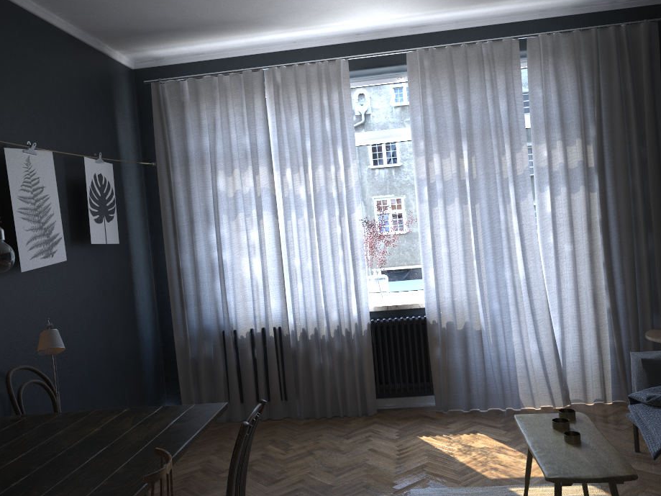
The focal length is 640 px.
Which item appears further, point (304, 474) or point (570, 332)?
point (570, 332)

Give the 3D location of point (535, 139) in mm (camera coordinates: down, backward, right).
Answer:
(-812, -4776, 1534)

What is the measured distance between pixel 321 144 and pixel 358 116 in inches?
21.2

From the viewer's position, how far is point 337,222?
4973mm

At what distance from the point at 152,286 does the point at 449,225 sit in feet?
8.15

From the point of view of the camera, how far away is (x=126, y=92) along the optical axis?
16.9 feet

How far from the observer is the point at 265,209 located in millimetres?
5078

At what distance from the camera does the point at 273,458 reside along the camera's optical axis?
4.22m

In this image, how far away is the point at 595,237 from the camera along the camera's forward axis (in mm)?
4712

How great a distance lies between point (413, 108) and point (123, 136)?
2.27m

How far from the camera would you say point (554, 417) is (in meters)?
2.87

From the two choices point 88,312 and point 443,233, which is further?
point 443,233

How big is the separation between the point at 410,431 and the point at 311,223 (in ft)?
5.63

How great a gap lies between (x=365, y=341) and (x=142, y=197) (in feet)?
7.16

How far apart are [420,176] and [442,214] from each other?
13.5 inches

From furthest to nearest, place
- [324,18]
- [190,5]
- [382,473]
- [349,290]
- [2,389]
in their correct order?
[349,290] > [324,18] > [190,5] > [382,473] > [2,389]

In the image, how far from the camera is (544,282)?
479cm

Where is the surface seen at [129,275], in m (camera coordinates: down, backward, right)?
(0.21, -4.91, -1.55)

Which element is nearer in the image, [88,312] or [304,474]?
[304,474]

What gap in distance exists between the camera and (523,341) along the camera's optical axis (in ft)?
15.6

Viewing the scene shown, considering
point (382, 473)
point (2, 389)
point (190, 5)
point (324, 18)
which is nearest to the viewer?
point (2, 389)

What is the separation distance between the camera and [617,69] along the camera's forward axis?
4.65 metres

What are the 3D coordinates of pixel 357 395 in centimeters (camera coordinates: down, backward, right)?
(115, -496, 21)
